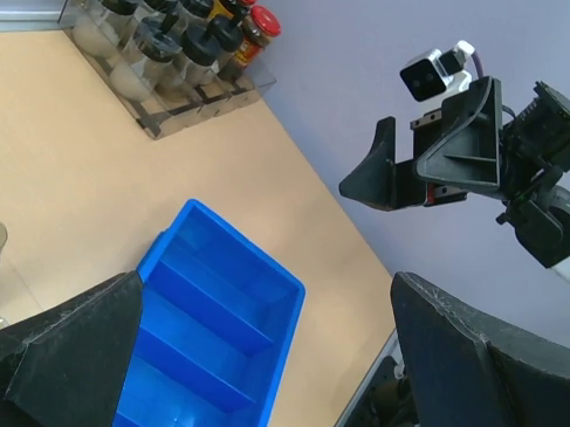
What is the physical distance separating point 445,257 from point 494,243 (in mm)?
95

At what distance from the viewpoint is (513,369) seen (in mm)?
72

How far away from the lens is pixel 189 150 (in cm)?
72.7

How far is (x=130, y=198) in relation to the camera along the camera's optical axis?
1.987 ft

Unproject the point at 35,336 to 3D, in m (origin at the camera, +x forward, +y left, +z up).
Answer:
(0.090, 0.050, -0.024)

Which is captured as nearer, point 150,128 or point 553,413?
point 553,413

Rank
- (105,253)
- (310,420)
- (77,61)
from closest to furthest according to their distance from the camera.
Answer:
(105,253), (310,420), (77,61)

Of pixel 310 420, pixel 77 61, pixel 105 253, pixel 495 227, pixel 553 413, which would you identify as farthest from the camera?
pixel 495 227

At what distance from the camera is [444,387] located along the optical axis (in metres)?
0.101

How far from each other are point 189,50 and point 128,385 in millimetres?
476

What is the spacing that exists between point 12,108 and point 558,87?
779 millimetres

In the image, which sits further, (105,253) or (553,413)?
(105,253)

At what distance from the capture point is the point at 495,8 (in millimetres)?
720

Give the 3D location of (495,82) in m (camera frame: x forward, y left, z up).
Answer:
(0.400, -0.183, 0.114)

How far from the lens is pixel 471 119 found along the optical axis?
1.266 ft

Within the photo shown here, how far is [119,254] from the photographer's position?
1.821 ft

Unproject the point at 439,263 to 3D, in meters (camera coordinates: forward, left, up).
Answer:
(0.902, -0.306, -0.100)

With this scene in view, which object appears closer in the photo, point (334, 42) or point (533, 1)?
point (533, 1)

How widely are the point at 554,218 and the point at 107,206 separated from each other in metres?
0.507

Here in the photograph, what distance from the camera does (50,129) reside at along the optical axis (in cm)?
58.0

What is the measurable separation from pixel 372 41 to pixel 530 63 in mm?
262

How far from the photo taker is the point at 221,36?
2.452 ft

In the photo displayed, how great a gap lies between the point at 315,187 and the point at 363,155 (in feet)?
0.373
